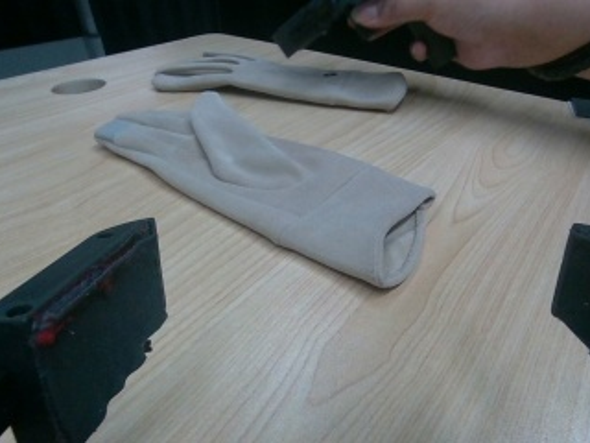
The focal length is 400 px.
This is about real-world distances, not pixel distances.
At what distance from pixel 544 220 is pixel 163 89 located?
34.4cm

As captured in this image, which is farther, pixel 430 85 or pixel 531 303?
pixel 430 85

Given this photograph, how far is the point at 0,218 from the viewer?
0.755 feet

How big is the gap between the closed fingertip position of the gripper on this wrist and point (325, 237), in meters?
0.095

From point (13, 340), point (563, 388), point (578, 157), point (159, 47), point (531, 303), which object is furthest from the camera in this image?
point (159, 47)

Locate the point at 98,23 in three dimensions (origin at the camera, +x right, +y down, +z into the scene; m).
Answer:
(-0.669, -0.679, 1.407)

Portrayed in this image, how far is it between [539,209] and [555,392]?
0.120 metres

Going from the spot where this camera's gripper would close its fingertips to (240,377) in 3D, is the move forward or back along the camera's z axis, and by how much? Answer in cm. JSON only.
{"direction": "forward", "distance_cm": 3.2}

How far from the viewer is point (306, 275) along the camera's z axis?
185 millimetres

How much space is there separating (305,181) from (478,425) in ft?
0.542

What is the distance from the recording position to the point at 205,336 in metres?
0.159

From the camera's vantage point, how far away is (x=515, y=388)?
0.135 metres

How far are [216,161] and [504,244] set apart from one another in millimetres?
176

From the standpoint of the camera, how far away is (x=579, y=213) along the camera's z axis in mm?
216

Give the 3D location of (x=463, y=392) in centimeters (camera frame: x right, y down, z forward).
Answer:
(5.9, 6.0, 13.5)

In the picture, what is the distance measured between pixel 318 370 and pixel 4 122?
0.344 meters

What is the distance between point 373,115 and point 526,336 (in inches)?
9.03

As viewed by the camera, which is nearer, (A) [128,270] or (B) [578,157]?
(A) [128,270]

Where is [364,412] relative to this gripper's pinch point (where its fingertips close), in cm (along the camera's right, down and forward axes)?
(0.6, 5.6, 1.9)

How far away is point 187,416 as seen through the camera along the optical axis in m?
0.134

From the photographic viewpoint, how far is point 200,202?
237 millimetres

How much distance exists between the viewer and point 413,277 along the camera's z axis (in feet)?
0.598

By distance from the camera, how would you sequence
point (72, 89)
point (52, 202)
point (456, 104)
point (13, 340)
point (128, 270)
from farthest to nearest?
point (72, 89) > point (456, 104) > point (52, 202) > point (128, 270) > point (13, 340)

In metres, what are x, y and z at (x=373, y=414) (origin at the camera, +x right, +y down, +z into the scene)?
(0.026, 0.064, 0.131)

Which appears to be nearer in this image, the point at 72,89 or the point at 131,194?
the point at 131,194

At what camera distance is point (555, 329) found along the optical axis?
0.505 ft

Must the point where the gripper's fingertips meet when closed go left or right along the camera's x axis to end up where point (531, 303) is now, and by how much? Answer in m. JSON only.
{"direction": "right", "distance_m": 0.085}
